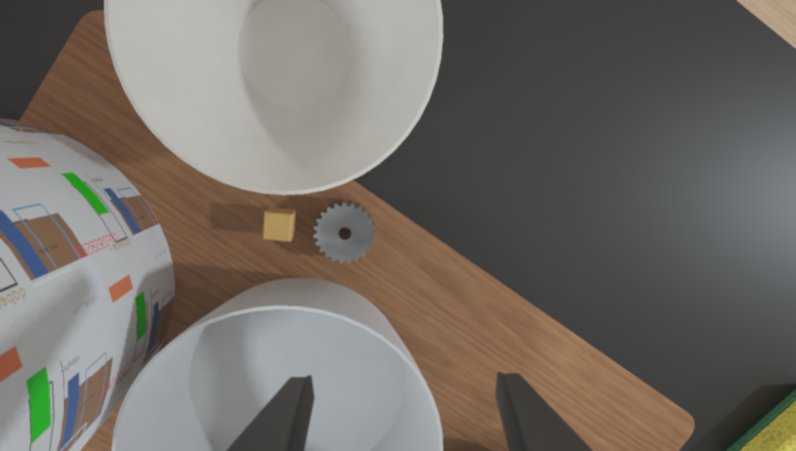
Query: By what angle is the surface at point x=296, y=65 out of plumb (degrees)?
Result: 90
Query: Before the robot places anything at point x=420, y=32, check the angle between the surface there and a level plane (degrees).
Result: 55
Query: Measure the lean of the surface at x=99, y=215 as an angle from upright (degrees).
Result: 1
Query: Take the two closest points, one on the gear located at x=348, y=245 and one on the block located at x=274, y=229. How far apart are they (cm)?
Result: 1.4
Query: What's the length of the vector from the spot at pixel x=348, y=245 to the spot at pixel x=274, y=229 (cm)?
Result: 4.8
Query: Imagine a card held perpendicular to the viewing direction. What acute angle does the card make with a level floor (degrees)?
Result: 12
